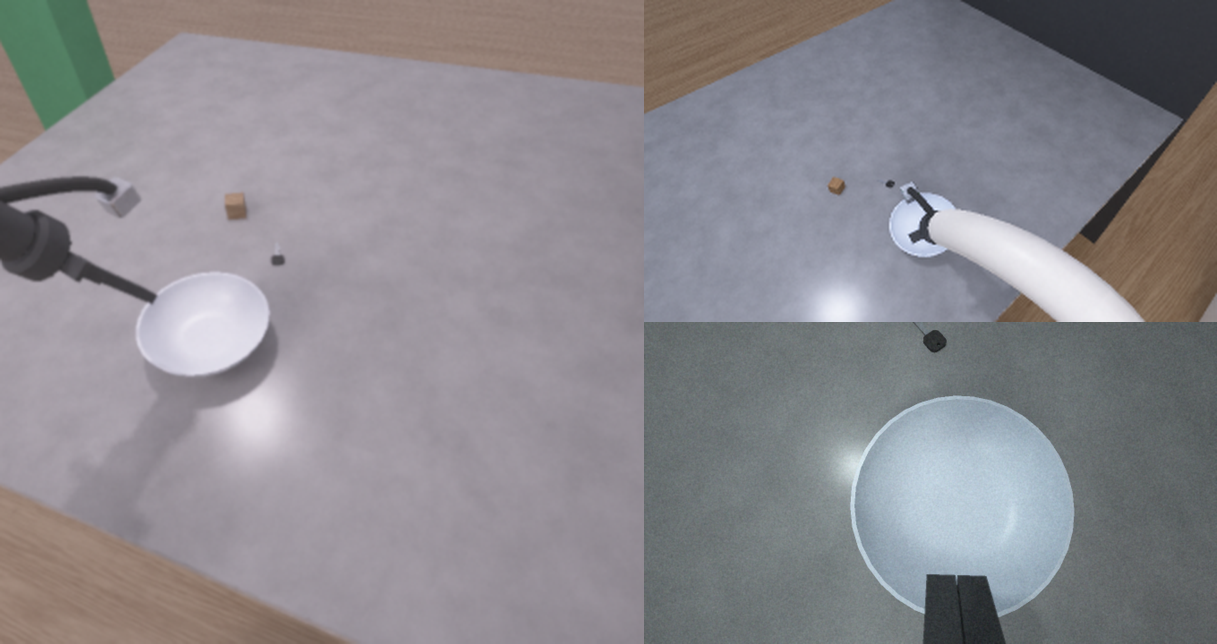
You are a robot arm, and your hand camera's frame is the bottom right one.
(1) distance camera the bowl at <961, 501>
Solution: 21.3cm.
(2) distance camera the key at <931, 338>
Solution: 24.2cm.
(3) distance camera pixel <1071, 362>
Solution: 25.3cm.
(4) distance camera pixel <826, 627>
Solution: 19.1cm.
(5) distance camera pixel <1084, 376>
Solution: 25.1cm.
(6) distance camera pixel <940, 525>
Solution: 20.8cm.
